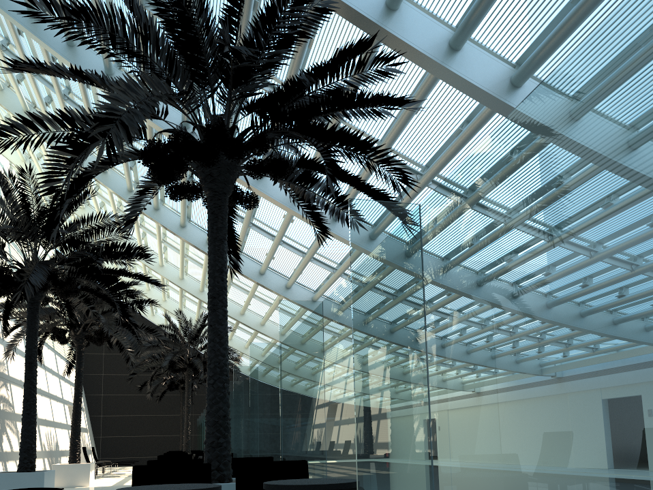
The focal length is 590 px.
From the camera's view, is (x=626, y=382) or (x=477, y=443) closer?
(x=626, y=382)

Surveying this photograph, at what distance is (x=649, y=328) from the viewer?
2.05 m

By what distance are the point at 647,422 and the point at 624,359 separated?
25 cm

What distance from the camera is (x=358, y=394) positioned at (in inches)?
144

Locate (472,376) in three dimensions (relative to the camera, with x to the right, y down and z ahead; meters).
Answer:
(0.81, 0.73, 3.24)

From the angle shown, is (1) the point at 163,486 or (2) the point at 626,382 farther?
(1) the point at 163,486

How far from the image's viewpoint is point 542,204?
9.08 feet

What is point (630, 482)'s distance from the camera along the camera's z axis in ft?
6.64

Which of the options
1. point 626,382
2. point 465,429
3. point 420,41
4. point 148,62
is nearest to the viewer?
point 626,382

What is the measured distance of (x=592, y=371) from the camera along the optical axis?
2297 mm

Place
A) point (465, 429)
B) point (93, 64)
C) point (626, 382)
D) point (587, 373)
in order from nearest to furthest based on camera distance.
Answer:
point (626, 382) → point (587, 373) → point (465, 429) → point (93, 64)

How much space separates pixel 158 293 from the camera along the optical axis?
3047cm

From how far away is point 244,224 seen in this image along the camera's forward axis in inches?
653

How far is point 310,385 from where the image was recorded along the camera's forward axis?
645 centimetres

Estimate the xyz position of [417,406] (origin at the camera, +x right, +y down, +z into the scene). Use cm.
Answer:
(59, 104, 373)

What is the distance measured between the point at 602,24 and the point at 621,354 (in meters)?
1.30

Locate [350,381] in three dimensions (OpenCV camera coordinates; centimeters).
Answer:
(23, 129, 551)

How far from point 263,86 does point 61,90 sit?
1111 centimetres

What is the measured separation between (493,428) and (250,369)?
6.60 metres

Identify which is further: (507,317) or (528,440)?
(507,317)

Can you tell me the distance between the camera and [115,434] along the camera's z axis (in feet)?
110

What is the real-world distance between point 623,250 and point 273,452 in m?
7.55

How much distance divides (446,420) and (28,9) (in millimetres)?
13531
